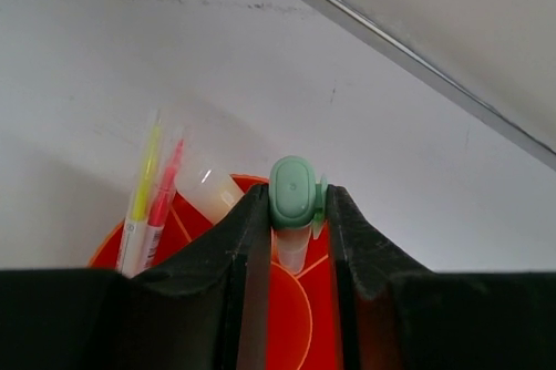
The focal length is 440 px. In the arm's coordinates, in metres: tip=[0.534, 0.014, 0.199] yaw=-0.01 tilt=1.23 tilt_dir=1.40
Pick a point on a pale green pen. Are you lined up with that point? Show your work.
Pale green pen: pixel (296, 191)
Going straight down, the gripper lands at: (302, 194)
Gap right in the image: about -0.008 m
Gap up in the image: about -0.002 m
Image right, in the arm's axes = (cos(yaw), sin(yaw)) = (cos(-0.01), sin(-0.01)) = (1.000, -0.010)
Image up, in the arm's axes = (-sin(yaw), cos(yaw)) = (0.010, 1.000)
Move = gap right * image right + gap up * image up = -0.008 * (1.000, -0.010) + (-0.002) * (0.010, 1.000) = (-0.008, -0.002) m
Target = tip + move = (0.534, 0.014) + (-0.008, -0.002) = (0.526, 0.012) m
Distance to move = sqrt((-0.008)^2 + (-0.002)^2) = 0.008 m
Lined up (within 0.02 m)? 0.008 < 0.02, so yes
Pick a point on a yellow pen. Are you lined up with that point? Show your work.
Yellow pen: pixel (147, 175)
Going straight down, the gripper lands at: (302, 194)
Gap right in the image: about -0.048 m
Gap up in the image: about 0.018 m
Image right, in the arm's axes = (cos(yaw), sin(yaw)) = (cos(-0.01), sin(-0.01)) = (1.000, -0.010)
Image up, in the arm's axes = (-sin(yaw), cos(yaw)) = (0.010, 1.000)
Move = gap right * image right + gap up * image up = -0.048 * (1.000, -0.010) + 0.018 * (0.010, 1.000) = (-0.048, 0.018) m
Target = tip + move = (0.534, 0.014) + (-0.048, 0.018) = (0.486, 0.032) m
Distance to move = sqrt((-0.048)^2 + 0.018^2) = 0.051 m
Lined up (within 0.02 m)? 0.051 >= 0.02, so no
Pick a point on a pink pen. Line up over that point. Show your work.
Pink pen: pixel (167, 184)
Going straight down, the gripper lands at: (302, 194)
Gap right in the image: about -0.039 m
Gap up in the image: about 0.014 m
Image right, in the arm's axes = (cos(yaw), sin(yaw)) = (cos(-0.01), sin(-0.01)) = (1.000, -0.010)
Image up, in the arm's axes = (-sin(yaw), cos(yaw)) = (0.010, 1.000)
Move = gap right * image right + gap up * image up = -0.039 * (1.000, -0.010) + 0.014 * (0.010, 1.000) = (-0.039, 0.014) m
Target = tip + move = (0.534, 0.014) + (-0.039, 0.014) = (0.495, 0.028) m
Distance to move = sqrt((-0.039)^2 + 0.014^2) = 0.041 m
Lined up already (within 0.02 m)? 0.041 >= 0.02, so no
